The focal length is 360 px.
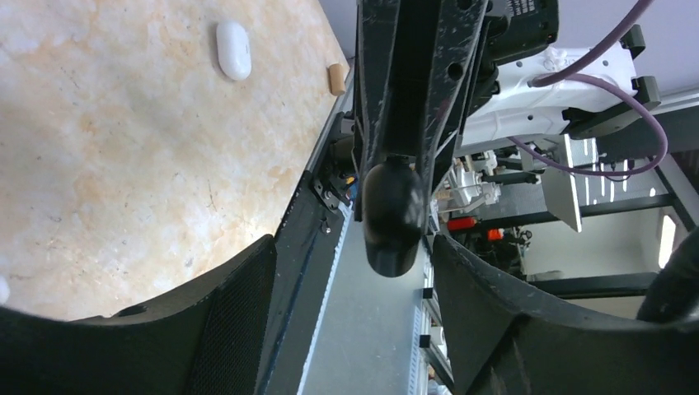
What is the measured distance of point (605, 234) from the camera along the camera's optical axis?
4.966 m

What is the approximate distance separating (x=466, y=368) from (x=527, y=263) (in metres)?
5.867

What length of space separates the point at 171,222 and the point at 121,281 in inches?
2.43

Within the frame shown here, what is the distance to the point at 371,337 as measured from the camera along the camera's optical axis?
0.595 meters

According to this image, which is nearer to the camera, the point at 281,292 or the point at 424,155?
the point at 424,155

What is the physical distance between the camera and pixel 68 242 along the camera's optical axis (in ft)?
0.762

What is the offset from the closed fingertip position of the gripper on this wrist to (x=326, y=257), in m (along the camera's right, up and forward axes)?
(-0.042, -0.066, 0.363)

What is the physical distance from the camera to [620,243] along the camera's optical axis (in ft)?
15.647

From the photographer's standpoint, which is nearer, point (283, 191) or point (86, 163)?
point (86, 163)

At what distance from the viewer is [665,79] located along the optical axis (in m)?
0.696

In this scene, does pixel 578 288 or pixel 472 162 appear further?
pixel 578 288

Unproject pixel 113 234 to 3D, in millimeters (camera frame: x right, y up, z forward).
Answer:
(-178, -27, 259)

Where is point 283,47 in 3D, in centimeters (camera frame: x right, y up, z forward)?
(-10.5, 22.1, 52.0)

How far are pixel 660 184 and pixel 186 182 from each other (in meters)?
6.276

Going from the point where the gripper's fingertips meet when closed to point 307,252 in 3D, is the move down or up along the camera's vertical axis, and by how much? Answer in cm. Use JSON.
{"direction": "down", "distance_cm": 5.4}

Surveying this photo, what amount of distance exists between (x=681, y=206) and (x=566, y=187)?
15.393 ft

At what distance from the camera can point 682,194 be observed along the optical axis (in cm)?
436.3

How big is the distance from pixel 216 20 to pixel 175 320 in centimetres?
41.8

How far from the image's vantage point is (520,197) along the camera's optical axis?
5387mm

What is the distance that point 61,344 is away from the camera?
0.043m

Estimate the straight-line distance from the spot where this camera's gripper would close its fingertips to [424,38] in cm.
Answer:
11.6

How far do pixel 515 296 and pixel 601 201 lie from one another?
20.190 feet

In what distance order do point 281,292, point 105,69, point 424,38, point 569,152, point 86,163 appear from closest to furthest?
point 424,38 < point 86,163 < point 105,69 < point 281,292 < point 569,152

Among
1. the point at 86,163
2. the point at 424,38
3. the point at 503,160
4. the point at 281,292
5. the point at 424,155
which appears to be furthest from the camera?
the point at 503,160

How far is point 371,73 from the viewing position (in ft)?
0.589

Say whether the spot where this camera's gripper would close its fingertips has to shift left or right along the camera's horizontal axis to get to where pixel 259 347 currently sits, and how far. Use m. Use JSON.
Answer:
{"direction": "left", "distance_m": 0.033}

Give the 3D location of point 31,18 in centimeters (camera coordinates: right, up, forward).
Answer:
(-21.6, 12.0, 23.6)
